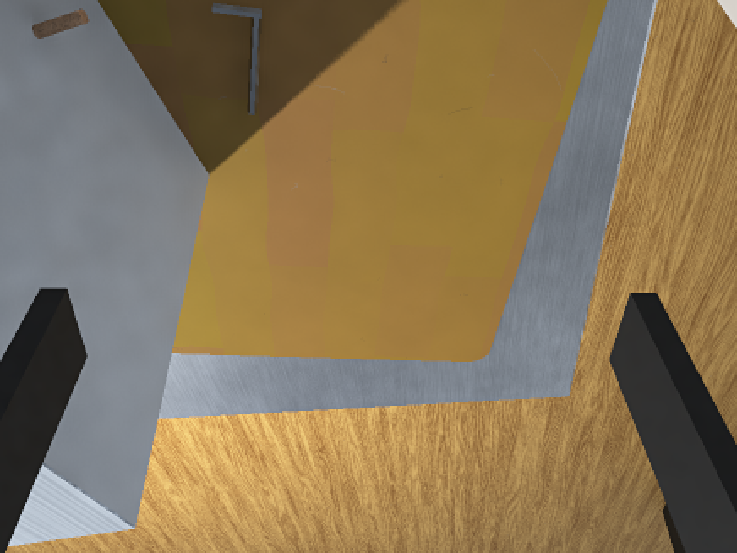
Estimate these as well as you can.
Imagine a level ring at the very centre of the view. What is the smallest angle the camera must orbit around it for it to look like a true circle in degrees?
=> approx. 50 deg
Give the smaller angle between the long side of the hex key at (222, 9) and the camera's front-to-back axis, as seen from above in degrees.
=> approx. 9 deg
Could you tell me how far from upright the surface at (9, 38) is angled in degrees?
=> approx. 0 deg
